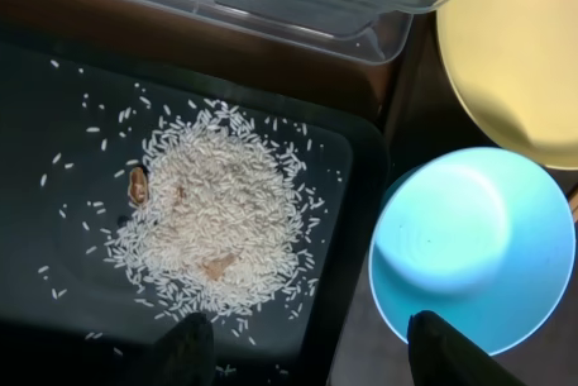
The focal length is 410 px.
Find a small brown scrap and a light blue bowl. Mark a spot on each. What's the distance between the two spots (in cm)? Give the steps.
Small brown scrap: at (137, 189), depth ≈ 23.8 cm
Light blue bowl: at (472, 249), depth ≈ 27.0 cm
Offset in the image plane ≈ 21.1 cm
Depth offset = 27.0 − 23.8 = 3.2 cm
Straight-line distance = √(offset in the image plane² + depth offset²) = √(21.1² + 3.2²) = 21.3 cm
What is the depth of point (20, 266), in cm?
23.7
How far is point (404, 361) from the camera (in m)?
0.279
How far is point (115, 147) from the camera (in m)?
0.234
